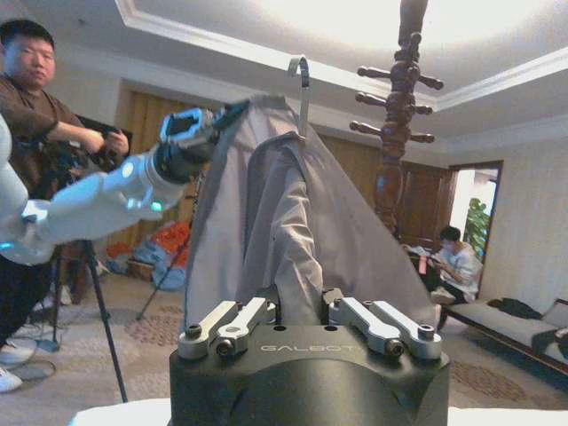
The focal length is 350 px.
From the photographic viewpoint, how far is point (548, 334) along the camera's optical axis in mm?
2788

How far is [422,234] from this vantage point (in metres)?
5.024

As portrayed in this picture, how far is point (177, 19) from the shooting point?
315.4 cm

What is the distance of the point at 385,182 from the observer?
1.037 metres

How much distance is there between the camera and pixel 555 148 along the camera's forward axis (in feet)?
12.033

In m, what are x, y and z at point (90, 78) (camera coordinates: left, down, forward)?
(2.150, -1.562, 3.908)

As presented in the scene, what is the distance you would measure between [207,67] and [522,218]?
3.944 m

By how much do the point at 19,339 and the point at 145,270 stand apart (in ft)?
5.852

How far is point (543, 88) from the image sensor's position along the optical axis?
3.065m

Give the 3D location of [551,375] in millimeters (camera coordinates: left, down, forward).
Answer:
(-2387, 1404, 3023)

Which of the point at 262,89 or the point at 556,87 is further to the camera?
the point at 262,89

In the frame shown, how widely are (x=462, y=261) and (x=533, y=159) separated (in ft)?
4.795

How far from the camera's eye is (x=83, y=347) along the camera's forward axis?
2160mm

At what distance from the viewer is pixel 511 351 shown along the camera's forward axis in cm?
352.3

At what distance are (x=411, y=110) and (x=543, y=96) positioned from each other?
124.45 inches

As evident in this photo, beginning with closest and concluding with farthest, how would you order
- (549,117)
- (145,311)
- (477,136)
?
(145,311)
(549,117)
(477,136)

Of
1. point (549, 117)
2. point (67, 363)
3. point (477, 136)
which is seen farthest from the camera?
point (477, 136)

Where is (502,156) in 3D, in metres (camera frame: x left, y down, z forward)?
(-2.792, -0.744, 4.307)

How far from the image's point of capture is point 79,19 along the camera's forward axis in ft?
10.448

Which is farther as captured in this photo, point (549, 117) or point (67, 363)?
point (549, 117)

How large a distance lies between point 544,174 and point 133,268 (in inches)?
182.45

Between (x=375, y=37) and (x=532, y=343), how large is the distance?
9.322 feet

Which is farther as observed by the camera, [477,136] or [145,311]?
[477,136]
